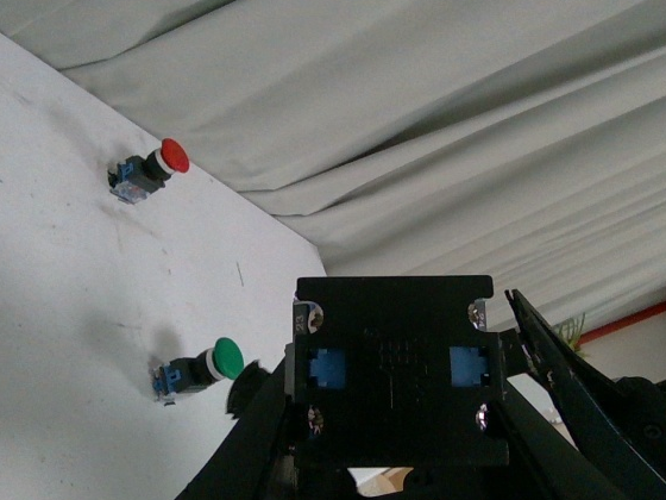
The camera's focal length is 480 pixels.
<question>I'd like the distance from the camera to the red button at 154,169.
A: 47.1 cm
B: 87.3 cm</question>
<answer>A</answer>
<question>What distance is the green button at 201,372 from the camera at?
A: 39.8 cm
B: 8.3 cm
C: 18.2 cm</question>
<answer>A</answer>
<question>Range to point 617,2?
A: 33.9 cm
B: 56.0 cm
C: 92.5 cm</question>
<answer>B</answer>
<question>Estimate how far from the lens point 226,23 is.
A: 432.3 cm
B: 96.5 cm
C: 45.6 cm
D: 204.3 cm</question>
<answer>C</answer>
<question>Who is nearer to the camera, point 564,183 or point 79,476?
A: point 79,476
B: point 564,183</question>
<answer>A</answer>
